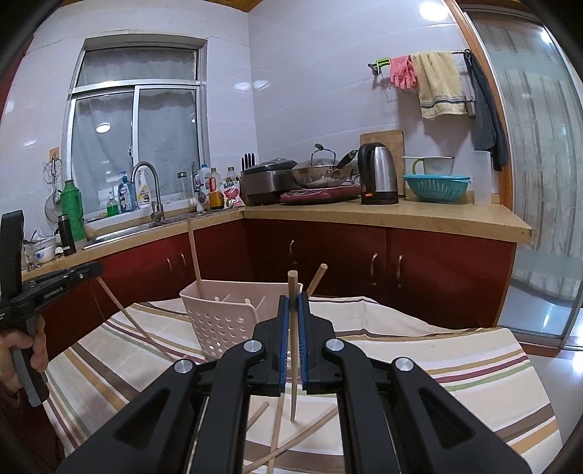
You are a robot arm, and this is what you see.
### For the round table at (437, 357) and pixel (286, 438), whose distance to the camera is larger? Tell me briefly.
the round table at (437, 357)

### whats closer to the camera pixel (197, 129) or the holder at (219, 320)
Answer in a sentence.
It looks like the holder at (219, 320) is nearer.

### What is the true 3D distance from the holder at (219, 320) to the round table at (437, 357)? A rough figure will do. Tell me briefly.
36 cm or so.

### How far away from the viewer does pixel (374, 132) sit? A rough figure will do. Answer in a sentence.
That's 104 cm.

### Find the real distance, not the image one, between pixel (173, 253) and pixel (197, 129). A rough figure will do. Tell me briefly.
Estimated: 120 cm.

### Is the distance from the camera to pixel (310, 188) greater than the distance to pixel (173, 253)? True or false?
True.

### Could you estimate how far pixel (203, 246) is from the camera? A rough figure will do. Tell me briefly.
Around 95 cm.

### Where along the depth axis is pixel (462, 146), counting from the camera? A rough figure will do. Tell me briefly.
Close to 74 cm.

